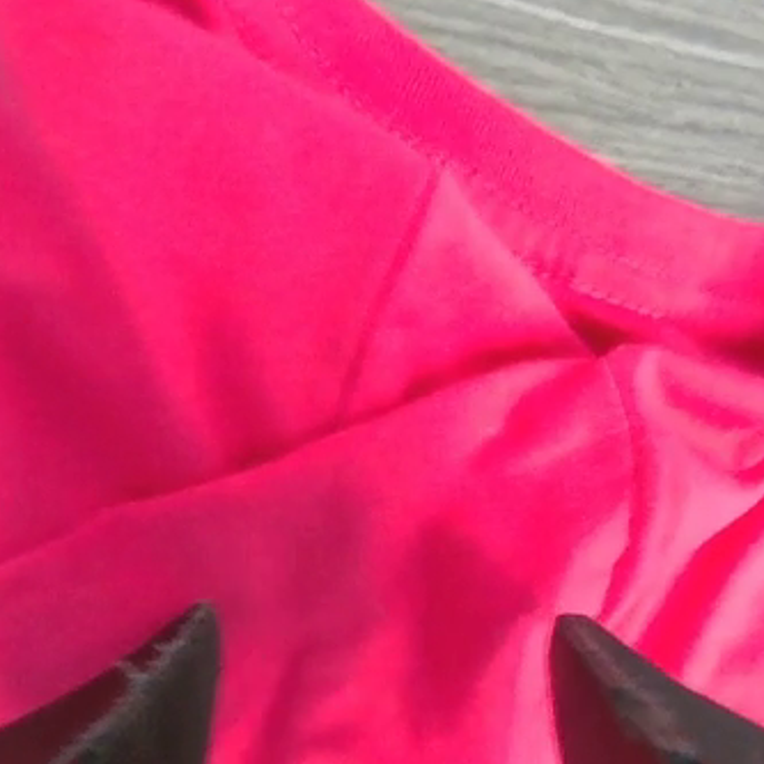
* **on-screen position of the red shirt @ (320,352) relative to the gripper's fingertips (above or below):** above
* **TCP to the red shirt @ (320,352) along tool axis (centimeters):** 3.7
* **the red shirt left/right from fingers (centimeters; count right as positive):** -1.2
